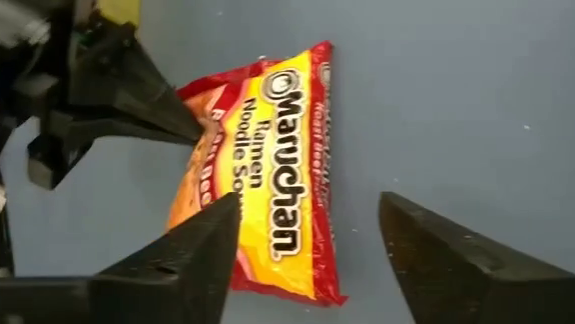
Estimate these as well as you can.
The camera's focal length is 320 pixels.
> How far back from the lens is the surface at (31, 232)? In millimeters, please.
403 millimeters
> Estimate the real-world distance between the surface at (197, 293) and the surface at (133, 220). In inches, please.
9.6 inches
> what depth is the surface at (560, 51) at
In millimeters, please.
133 millimeters
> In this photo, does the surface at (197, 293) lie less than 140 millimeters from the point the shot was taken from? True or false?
true
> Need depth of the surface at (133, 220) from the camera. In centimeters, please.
28.3 centimeters
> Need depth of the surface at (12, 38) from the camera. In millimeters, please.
158 millimeters
